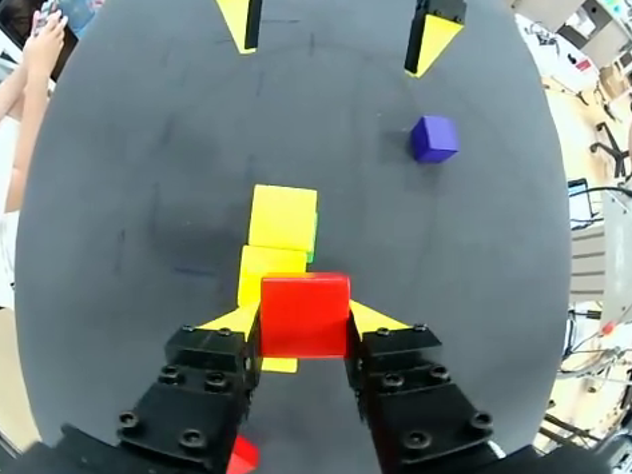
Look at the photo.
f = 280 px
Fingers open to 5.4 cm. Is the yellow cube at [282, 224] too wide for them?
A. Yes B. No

B

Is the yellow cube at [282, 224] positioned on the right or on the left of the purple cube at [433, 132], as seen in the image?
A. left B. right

A

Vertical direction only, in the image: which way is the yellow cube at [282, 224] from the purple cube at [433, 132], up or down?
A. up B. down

B

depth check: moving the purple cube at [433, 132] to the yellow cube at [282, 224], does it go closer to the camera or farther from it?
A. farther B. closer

B

